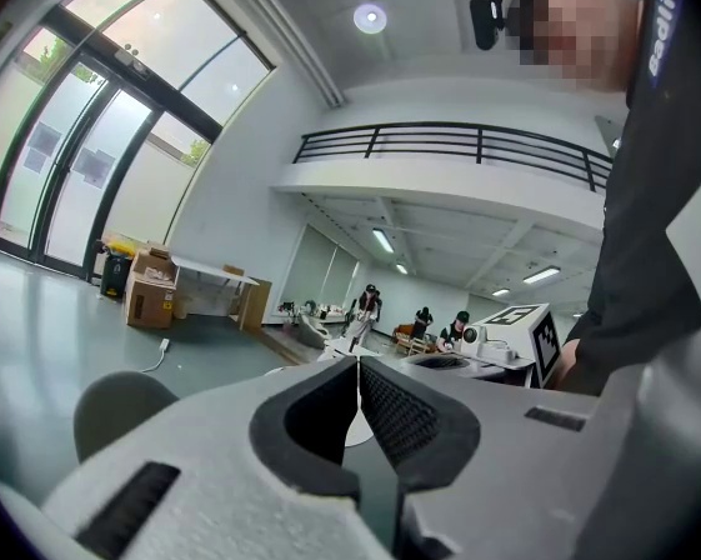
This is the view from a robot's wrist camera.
Is it the black balcony railing at [456, 143] or the point at [265, 185] that's closer to the camera?
A. the point at [265, 185] B. the black balcony railing at [456, 143]
Answer: B.
From the camera, how far is the point at [389, 139]?
A. 4.04 meters B. 2.35 meters
Answer: B.
please estimate depth for the point at [459, 255]
A. 8.04 meters B. 5.53 meters C. 3.81 meters
Answer: C.
From the camera, how far is the point at [299, 176]?
A. 0.76 meters B. 5.10 meters C. 2.70 meters D. 1.43 meters
Answer: C.
